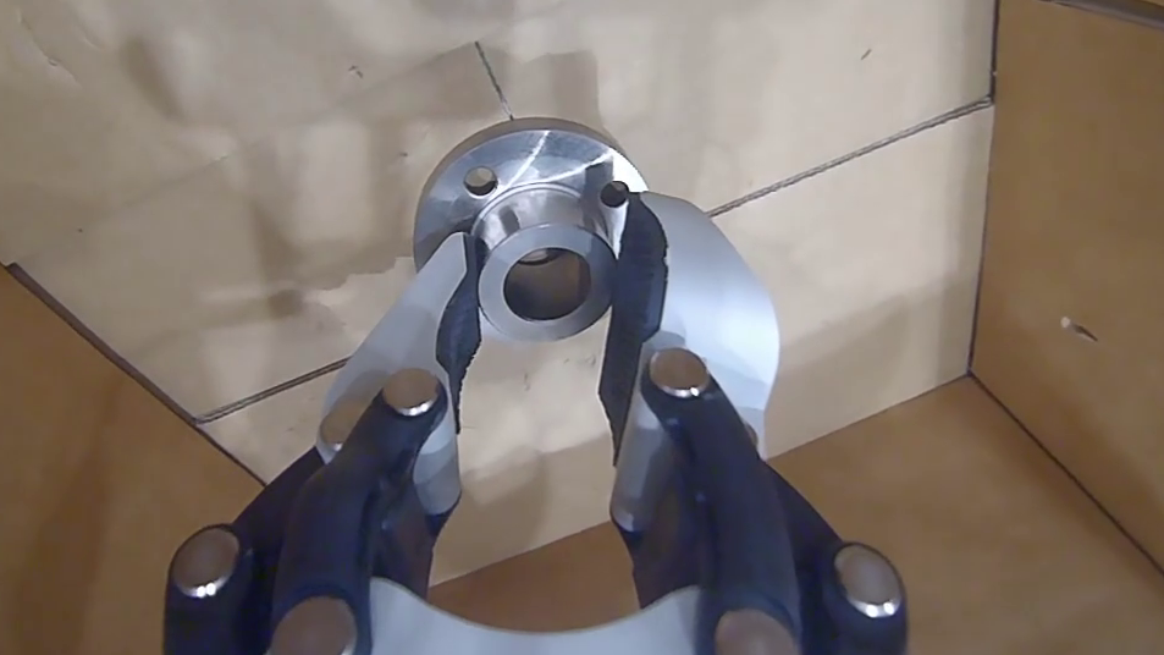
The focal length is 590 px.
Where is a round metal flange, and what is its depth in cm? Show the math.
Pixel: (540, 190)
Edge pixels: (489, 332), (554, 119)
Apparent span = √((554 - 489)² + (332 - 119)²) = 223 px
Physical span ≈ 4.5 cm
Depth = focal length × physical span / apparent span = 590 × 4.5 / 223 = 11.9 cm
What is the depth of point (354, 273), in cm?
13.4
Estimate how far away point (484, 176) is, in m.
0.12
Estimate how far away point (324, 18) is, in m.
0.10
